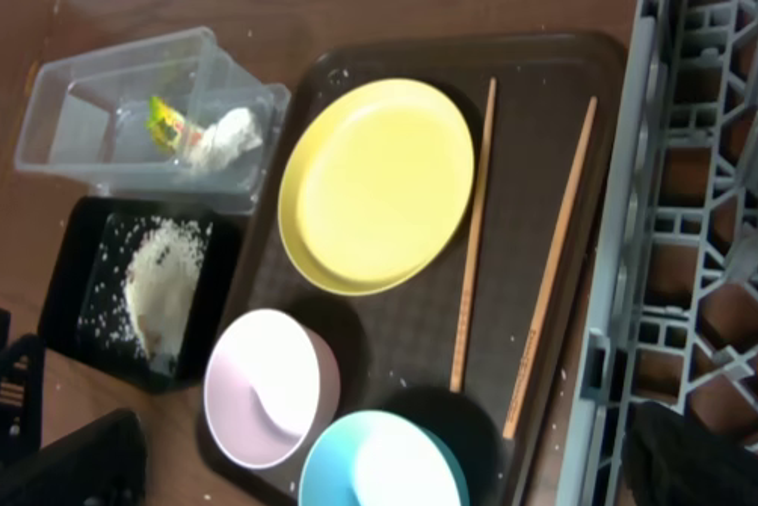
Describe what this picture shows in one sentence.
A dark tray on a brown surface holds an oval dish, two cups or bowls and a pair of chopsticks, with a clear plastic container, a black container of white grains and a plastic crate around it.
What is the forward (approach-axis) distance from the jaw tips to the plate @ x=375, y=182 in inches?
Looking down the gripper's axis, the fingertips are behind the plate @ x=375, y=182 by 13.3 inches.
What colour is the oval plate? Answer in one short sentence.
The oval plate is yellow.
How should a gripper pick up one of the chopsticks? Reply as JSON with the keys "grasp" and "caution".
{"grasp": "Close the fingers across the thin width of one stick, near its middle.", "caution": "Lift gently and avoid knocking the nearby dishes."}
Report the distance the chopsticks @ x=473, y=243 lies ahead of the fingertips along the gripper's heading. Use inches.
Along the gripper's pointing direction, the chopsticks @ x=473, y=243 lies ahead of the fingertips by 10.3 inches.
